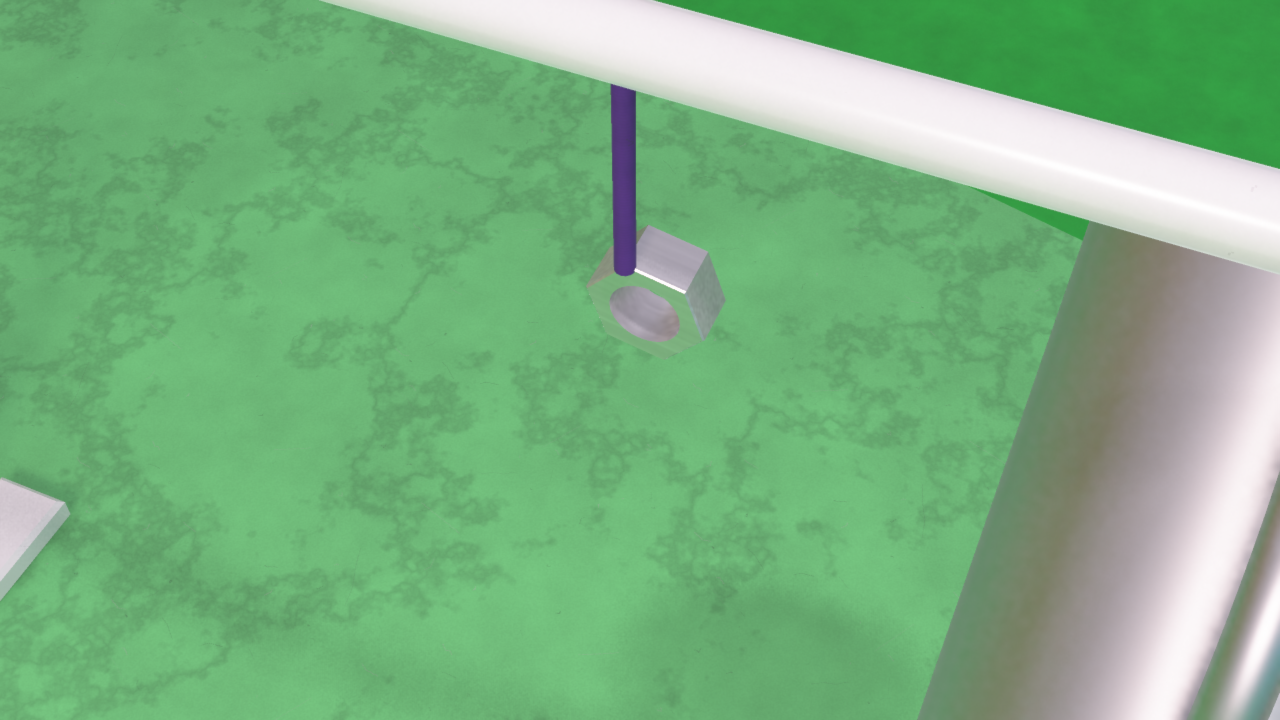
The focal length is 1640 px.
Checking the surface at (322, 528) against the nut near (667, 277), the one with less depth is the nut near (667, 277).
In this image, the depth of the surface at (1270, 89) is roughly 177.0 centimeters.
Weighing the surface at (29, 561) against the surface at (660, 102) for camera distance, the nearer is the surface at (29, 561).
Between the surface at (931, 81) and the surface at (974, 668), the more distant from the lens is the surface at (974, 668).
The surface at (522, 14) lies at roughly 23.3 centimeters from the camera.
The segment joining the surface at (322, 528) and the nut near (667, 277) has a length of 39.8 centimeters.
